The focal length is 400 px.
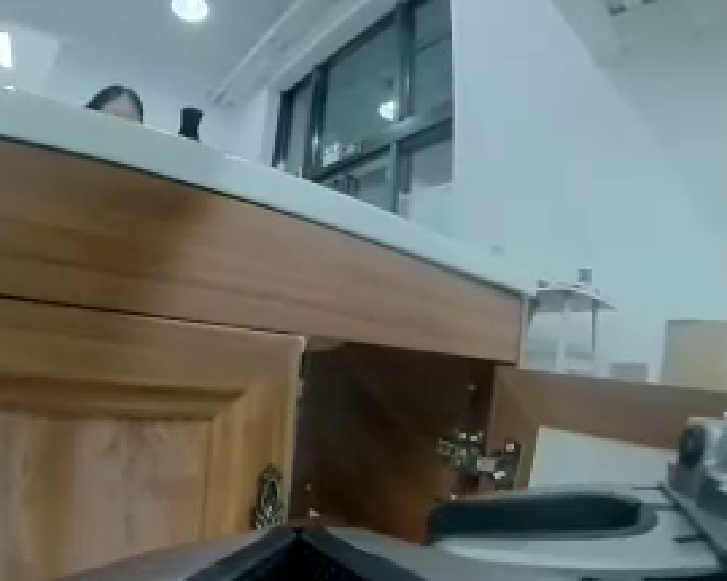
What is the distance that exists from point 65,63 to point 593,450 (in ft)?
21.20

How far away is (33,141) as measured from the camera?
145 millimetres

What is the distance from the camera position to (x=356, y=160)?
470.6 centimetres

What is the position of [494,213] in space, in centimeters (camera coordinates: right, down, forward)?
(97.0, -57.0, 301.5)

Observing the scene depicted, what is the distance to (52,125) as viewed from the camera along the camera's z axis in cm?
15.0

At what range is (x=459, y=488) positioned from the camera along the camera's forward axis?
1.425ft

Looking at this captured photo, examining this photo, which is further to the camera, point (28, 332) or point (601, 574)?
point (28, 332)

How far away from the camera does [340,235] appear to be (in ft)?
0.88

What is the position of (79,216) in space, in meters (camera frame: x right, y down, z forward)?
(-0.129, -0.037, 0.159)

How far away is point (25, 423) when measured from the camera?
0.14m

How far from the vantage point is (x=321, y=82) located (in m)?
5.45

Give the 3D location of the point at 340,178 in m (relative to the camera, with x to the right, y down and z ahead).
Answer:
(-0.259, -1.369, 4.921)

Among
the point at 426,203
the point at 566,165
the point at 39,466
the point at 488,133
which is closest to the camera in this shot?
the point at 39,466

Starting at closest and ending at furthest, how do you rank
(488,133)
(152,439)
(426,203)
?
(152,439) < (488,133) < (426,203)

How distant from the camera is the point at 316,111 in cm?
541.3

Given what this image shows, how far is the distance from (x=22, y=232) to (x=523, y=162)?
10.455ft

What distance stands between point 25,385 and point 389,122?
184.18 inches

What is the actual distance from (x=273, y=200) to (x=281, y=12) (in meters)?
5.99

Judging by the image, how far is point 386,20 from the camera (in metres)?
4.63

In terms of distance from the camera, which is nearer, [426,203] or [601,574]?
[601,574]

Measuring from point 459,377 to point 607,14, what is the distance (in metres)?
2.97

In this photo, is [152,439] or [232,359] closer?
[152,439]

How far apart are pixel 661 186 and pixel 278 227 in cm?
274.8
